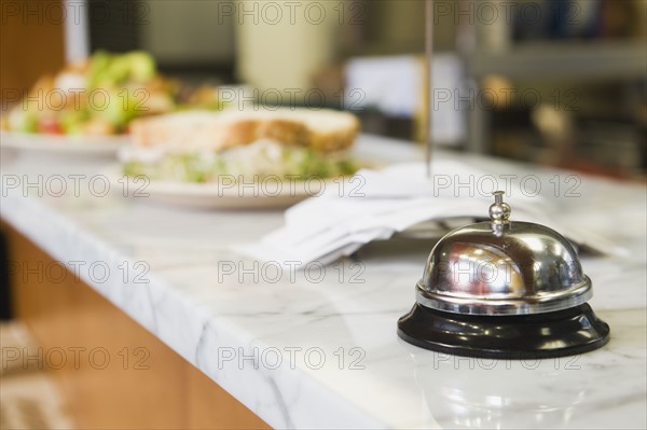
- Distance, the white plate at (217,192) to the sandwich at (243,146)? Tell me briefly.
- Estimated: 12.0 centimeters.
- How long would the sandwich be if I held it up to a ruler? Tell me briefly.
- Probably 15.0 centimeters.
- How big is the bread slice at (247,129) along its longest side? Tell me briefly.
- It comes to about 14.9 centimeters.
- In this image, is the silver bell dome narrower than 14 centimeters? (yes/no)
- Yes.
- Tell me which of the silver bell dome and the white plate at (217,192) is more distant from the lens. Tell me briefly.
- The white plate is the farther one.
